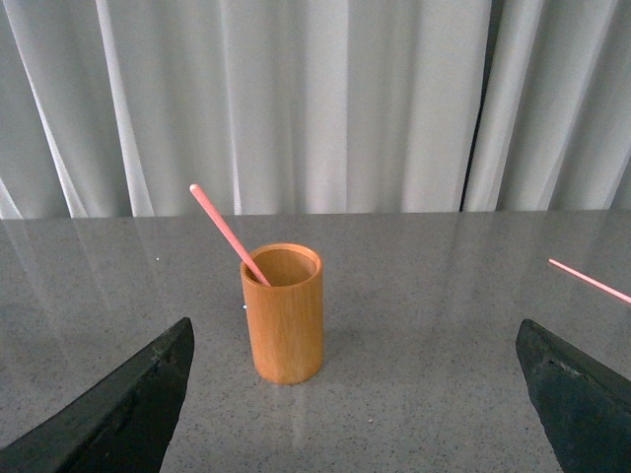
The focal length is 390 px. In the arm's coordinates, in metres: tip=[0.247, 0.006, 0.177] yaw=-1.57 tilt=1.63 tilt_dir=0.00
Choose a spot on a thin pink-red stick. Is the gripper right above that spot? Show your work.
Thin pink-red stick: pixel (195, 189)
Spot straight below the gripper: below the image
Offset right in the image: about -0.104 m
Offset up in the image: about 0.216 m
Image right, in the arm's axes = (cos(yaw), sin(yaw)) = (cos(-1.57), sin(-1.57)) = (0.001, -1.000)
Image up, in the arm's axes = (-sin(yaw), cos(yaw)) = (1.000, 0.001)
Move = offset right * image right + offset up * image up = -0.104 * (0.001, -1.000) + 0.216 * (1.000, 0.001) = (0.216, 0.104) m
Goal = tip + move = (0.247, 0.006) + (0.216, 0.104) = (0.463, 0.110) m
Length of the move = sqrt(0.216^2 + 0.104^2) = 0.240 m
Lined up (within 0.02 m)? 0.240 >= 0.02, so no
